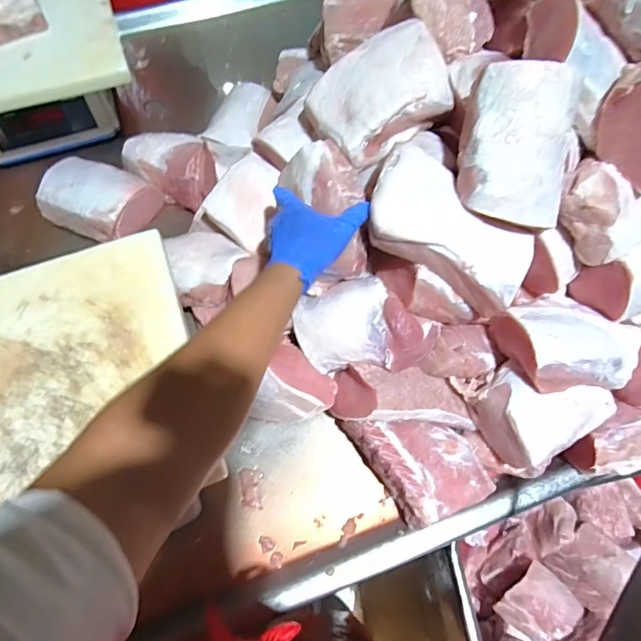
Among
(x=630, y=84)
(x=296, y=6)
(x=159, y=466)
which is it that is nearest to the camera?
(x=159, y=466)

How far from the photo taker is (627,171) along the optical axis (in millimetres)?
503

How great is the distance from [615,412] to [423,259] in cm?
30.8

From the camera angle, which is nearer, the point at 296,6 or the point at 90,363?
the point at 90,363

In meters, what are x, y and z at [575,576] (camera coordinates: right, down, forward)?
(0.454, 0.455, 0.811)

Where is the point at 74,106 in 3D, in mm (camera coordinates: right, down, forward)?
(-424, -369, 785)

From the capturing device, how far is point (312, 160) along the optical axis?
53.5 cm

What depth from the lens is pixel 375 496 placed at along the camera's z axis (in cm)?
59.7

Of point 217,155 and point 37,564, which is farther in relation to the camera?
point 217,155

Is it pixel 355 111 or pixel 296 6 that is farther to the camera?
pixel 296 6

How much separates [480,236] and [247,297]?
0.874 ft

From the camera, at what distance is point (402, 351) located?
1.721ft

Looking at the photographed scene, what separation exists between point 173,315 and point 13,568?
13.07 inches

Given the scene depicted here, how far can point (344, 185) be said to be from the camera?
52.7cm

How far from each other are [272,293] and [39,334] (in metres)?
0.290

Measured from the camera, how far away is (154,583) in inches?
21.25

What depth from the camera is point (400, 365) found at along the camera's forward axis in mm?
544

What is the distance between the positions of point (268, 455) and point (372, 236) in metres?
0.323

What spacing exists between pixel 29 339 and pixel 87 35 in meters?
0.510

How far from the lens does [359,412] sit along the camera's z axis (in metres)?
0.553

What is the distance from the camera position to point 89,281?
524mm

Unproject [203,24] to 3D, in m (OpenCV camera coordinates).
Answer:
(-0.252, -0.640, 0.987)

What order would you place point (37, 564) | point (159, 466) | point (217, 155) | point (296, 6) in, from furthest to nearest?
point (296, 6) > point (217, 155) > point (159, 466) > point (37, 564)
